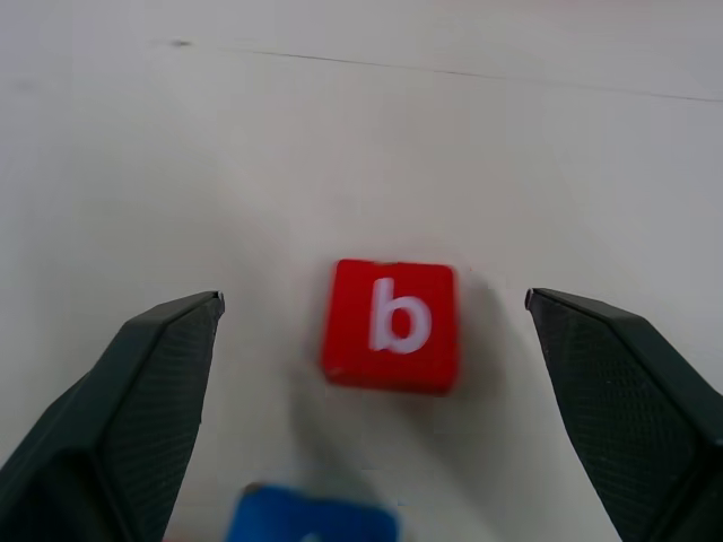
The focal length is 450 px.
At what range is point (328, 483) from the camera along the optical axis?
0.099m

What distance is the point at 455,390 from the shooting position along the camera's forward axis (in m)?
0.109

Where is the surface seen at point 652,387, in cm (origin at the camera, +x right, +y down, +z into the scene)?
(4.2, 1.6, 6.2)

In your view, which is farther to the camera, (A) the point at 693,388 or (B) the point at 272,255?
(B) the point at 272,255

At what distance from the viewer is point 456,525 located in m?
0.090

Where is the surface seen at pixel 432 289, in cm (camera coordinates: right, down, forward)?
(1.9, 0.5, 11.0)

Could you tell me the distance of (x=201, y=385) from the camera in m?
0.086

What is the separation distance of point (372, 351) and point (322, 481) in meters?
0.031

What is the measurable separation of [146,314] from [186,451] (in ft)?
0.084

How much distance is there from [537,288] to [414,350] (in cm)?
3.5

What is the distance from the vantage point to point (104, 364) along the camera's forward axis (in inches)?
2.54

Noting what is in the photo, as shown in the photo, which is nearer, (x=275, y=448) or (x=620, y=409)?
(x=620, y=409)

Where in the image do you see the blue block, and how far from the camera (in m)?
[312, 521], 0.089 m

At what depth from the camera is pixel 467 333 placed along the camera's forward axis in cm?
11.6

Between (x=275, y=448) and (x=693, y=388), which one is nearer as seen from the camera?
(x=693, y=388)

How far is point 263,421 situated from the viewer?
0.106 meters

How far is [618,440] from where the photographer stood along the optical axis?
69 mm
